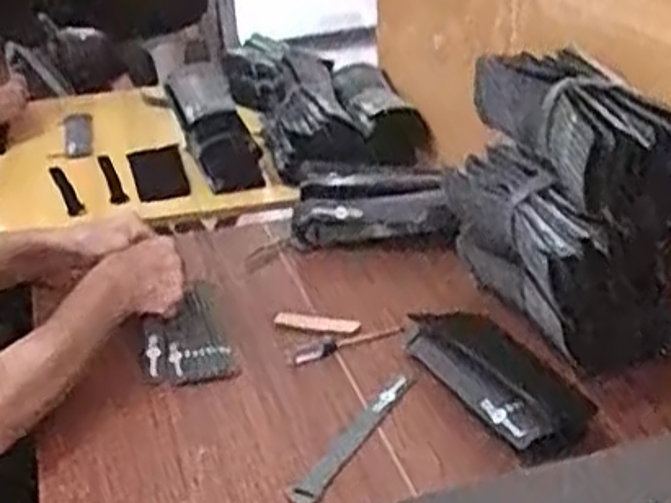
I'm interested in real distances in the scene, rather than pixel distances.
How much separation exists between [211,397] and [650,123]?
45.4cm

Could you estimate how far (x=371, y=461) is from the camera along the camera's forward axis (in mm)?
814

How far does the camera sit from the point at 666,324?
2.789 feet

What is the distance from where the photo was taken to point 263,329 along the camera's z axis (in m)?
0.959

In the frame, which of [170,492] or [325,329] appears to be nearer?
[170,492]

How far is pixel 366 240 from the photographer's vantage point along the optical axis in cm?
110.7

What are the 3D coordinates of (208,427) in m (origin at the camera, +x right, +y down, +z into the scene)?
(-0.117, 0.161, 0.878)

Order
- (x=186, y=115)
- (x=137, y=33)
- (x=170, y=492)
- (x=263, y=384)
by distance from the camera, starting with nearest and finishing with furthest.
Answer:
(x=170, y=492) → (x=263, y=384) → (x=186, y=115) → (x=137, y=33)

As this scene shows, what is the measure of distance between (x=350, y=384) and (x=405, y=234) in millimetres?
264

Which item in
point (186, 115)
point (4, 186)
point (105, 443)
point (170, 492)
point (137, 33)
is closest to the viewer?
point (170, 492)

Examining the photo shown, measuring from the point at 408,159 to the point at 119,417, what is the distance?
2.218ft

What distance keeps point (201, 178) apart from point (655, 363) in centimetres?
72.8

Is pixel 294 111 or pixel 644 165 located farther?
pixel 294 111

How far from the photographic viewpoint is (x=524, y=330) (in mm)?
887

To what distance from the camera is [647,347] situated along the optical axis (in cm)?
85.3

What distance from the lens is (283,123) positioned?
4.374 feet

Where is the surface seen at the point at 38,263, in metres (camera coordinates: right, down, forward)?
(-0.349, 0.014, 1.122)

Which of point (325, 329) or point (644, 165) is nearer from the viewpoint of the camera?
point (644, 165)

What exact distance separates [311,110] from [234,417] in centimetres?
56.0

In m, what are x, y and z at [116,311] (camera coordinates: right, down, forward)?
(-0.215, 0.059, 0.940)

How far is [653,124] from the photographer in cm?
76.2

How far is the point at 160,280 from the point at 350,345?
201 millimetres

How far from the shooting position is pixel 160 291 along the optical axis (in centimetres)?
96.8
